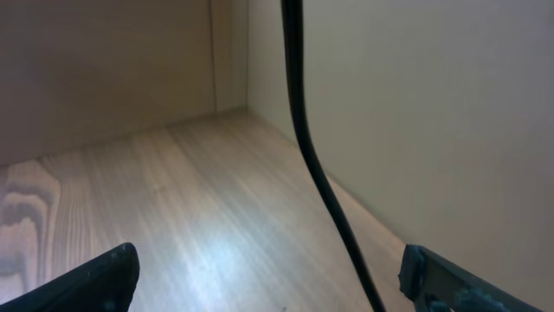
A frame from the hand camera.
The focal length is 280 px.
Q: Along the viewing direction, how far away is point column 292, row 281 in millimetres? Just the number.
A: 478
Q: How far are point column 398, row 132 and point column 292, row 281 from each other in millimetres? Just the number.
A: 321
Q: What's the camera's distance to point column 28, row 177 in millimetres? Just the number.
A: 643
Q: Guess how far point column 230, row 243 is from the lens. Measure in millimetres. Just the number.
A: 531
Q: What is the depth value of point column 342, row 272 in millimetres? Just the number.
A: 496
Q: Find the depth of point column 476, row 274. Measure in millimetres. Just the number.
A: 457
